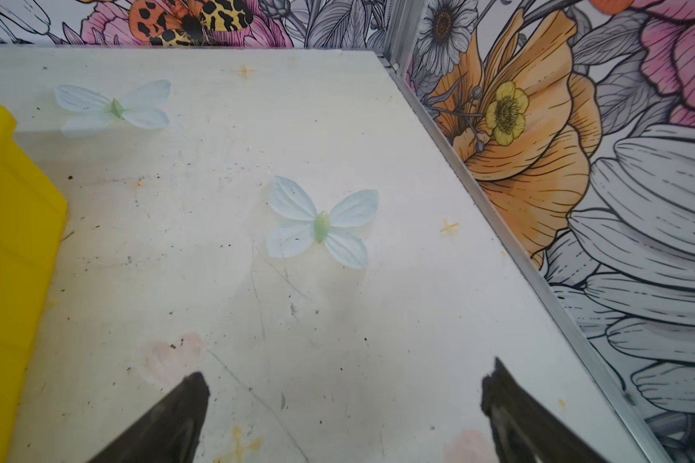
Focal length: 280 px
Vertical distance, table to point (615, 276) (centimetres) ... 1.5
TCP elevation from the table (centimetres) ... 10.0
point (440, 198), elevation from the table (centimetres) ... 0.0
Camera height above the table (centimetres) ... 20.5
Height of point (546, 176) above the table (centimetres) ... 2.4
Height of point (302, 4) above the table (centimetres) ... 3.6
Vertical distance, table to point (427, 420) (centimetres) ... 0.0
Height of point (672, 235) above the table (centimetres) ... 6.9
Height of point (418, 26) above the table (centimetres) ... 2.8
